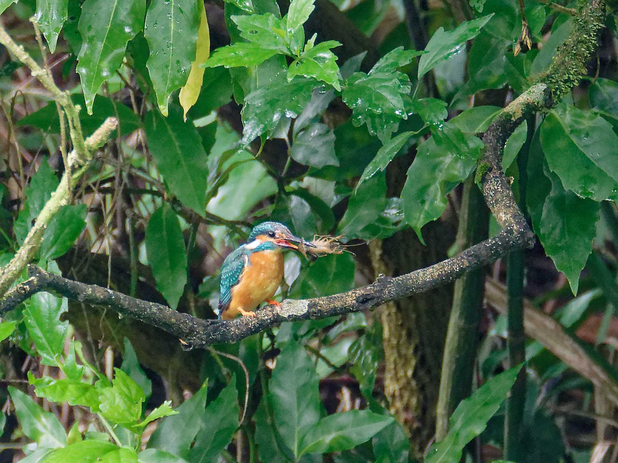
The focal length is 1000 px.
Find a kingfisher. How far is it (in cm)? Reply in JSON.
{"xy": [254, 270], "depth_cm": 121.5}
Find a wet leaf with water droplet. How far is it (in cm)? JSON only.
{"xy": [559, 216], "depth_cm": 100.0}
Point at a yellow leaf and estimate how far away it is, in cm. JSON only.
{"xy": [195, 67], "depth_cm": 99.7}
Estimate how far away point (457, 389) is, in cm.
125.2
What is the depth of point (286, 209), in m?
1.24
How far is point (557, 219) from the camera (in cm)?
100.0
